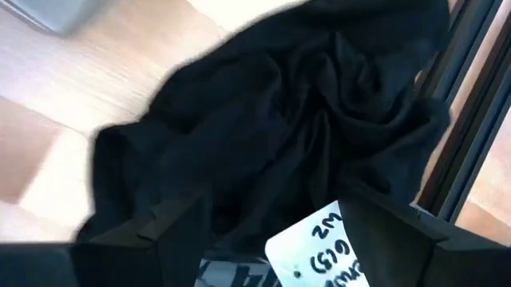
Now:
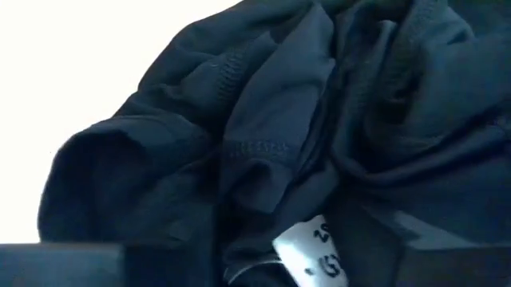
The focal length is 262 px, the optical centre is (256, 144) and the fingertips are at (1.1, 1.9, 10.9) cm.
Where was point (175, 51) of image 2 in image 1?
[170, 84]
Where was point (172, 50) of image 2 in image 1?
[169, 84]
